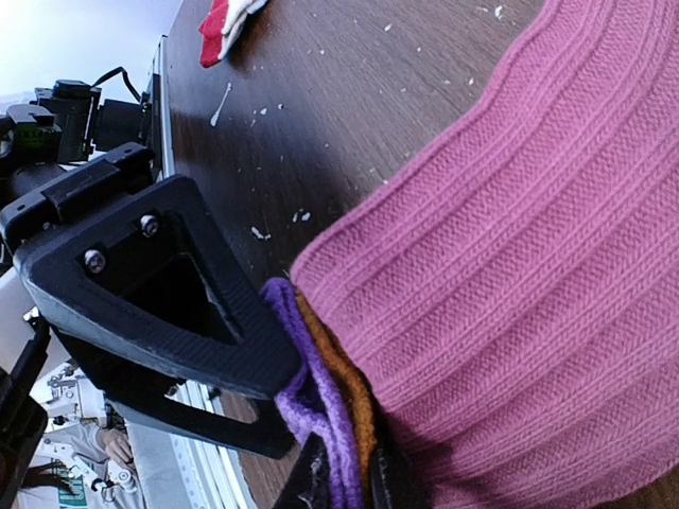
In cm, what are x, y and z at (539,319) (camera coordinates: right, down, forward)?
(3.7, 1.3, 6.1)

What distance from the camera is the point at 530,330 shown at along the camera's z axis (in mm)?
62

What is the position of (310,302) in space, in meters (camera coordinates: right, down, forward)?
(-0.009, 0.013, 0.094)

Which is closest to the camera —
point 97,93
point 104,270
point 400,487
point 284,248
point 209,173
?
point 400,487

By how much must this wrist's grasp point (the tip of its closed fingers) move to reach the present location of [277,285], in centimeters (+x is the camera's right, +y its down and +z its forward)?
(-2.1, -4.5, 0.9)

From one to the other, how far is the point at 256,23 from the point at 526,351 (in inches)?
8.28

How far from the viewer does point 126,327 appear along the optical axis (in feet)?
0.249

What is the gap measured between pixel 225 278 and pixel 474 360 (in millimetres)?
68

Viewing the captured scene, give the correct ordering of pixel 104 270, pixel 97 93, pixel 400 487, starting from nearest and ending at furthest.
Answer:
pixel 400 487, pixel 104 270, pixel 97 93

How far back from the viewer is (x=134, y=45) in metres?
0.449

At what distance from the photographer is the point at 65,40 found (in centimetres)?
38.2

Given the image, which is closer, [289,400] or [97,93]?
[289,400]

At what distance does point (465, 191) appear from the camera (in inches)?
2.91

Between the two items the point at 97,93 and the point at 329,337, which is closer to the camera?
the point at 329,337

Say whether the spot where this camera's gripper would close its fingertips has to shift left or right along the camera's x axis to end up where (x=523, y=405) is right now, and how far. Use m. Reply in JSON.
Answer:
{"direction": "right", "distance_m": 0.034}

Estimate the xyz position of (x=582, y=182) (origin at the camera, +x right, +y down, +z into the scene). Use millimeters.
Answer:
(44, -13, 56)

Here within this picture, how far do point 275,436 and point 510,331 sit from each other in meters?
0.088

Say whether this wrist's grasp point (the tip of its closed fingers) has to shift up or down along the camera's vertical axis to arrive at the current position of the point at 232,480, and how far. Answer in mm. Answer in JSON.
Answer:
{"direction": "down", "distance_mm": 80}

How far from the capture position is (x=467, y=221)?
73 millimetres

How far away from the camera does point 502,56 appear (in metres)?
0.073

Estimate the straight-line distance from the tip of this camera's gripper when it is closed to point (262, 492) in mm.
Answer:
98

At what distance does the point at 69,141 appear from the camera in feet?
0.923

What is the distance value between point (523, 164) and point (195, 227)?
0.090 m

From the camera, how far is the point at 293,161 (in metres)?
0.137

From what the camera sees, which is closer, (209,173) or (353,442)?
(353,442)

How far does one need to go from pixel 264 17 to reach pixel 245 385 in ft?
0.620

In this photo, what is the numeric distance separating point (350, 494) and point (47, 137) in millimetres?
242
